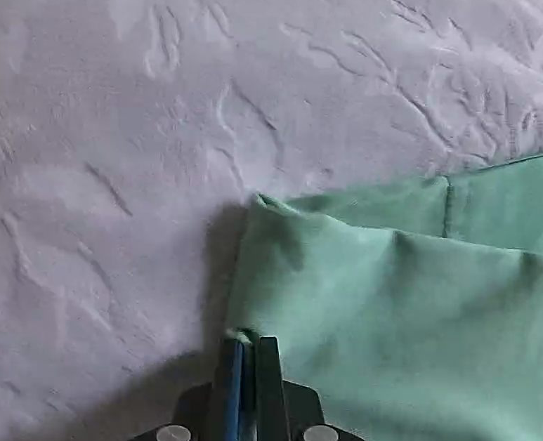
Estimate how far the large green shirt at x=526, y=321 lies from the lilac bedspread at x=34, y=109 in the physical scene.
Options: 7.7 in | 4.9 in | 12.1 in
7.7 in
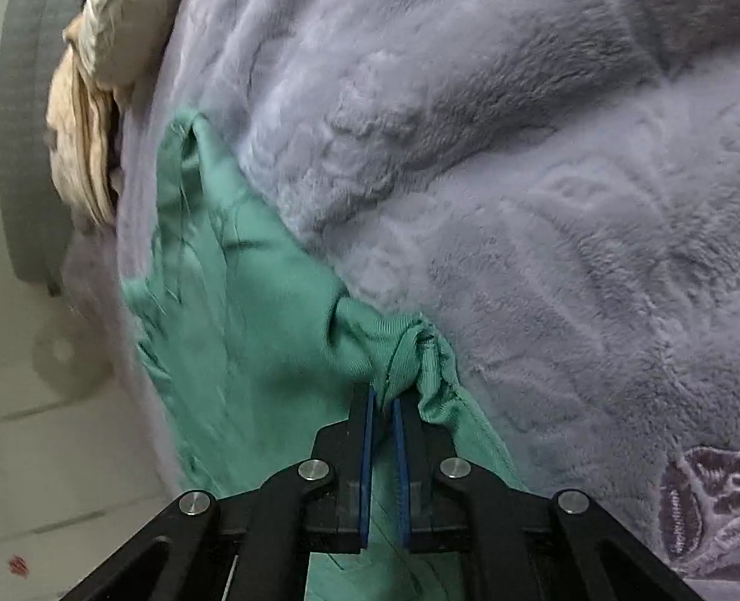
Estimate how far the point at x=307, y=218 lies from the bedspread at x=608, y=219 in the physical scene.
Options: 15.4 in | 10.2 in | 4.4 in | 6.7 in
4.4 in
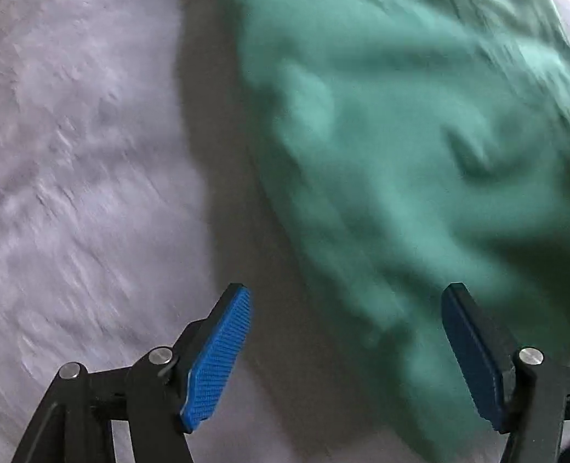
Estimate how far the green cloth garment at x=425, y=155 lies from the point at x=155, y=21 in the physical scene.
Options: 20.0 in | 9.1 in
9.1 in
